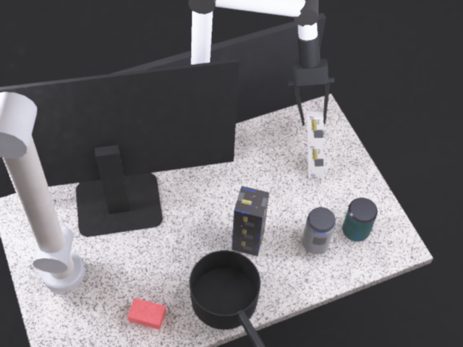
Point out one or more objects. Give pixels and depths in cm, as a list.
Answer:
- box (249, 220): 170.1 cm
- jar (318, 230): 174.6 cm

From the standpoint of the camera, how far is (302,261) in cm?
184.0

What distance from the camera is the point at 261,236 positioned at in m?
1.797

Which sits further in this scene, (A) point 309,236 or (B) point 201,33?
(A) point 309,236

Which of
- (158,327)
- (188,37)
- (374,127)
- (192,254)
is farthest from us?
(188,37)

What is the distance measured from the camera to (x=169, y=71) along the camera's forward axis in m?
1.502

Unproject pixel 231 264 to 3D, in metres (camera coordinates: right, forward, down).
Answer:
(0.001, 1.800, 0.230)

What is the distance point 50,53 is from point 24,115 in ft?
7.406

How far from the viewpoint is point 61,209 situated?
1906 millimetres

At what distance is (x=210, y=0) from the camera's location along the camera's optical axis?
1.482 meters

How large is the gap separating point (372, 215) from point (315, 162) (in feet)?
0.735

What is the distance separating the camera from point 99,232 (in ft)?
6.102

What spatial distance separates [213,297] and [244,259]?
0.127m

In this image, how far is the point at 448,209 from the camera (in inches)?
118.06

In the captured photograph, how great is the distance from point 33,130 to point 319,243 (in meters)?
0.741

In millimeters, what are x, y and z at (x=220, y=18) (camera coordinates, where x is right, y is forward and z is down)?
(-56, 3567, -772)

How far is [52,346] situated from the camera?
5.584 feet
